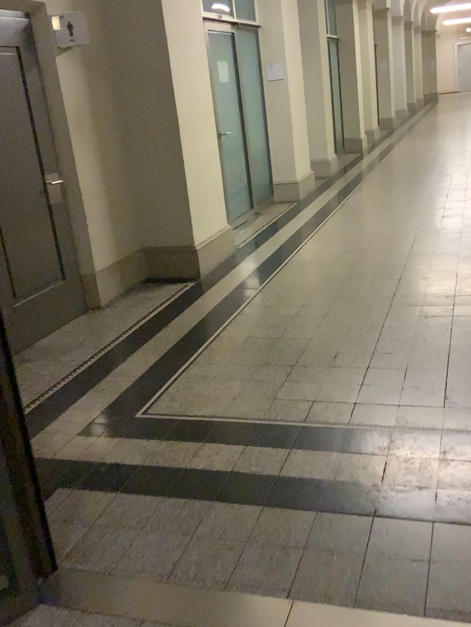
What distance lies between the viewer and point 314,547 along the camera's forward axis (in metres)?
2.26

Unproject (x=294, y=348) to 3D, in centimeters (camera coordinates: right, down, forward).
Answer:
(35, 20, 394)

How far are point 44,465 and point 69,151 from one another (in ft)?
8.46

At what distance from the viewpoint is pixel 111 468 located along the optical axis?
2.88 metres

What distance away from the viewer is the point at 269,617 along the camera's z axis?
201 cm

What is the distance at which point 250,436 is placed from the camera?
303 cm

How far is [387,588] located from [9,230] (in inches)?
128

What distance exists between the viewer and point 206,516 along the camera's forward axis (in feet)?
8.21

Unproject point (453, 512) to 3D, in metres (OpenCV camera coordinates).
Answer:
(0.75, 0.68, 2.33)

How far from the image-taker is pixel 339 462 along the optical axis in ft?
8.97

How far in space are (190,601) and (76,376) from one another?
2002 millimetres

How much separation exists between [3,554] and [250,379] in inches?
63.6

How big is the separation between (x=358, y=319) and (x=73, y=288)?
6.92 ft

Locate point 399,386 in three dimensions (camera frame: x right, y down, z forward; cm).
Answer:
(80, 35, 330)

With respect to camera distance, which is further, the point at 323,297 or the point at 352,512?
the point at 323,297

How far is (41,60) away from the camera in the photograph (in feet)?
14.5

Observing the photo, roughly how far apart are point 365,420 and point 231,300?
204cm

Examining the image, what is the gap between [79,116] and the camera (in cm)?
487

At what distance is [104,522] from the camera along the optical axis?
8.32ft
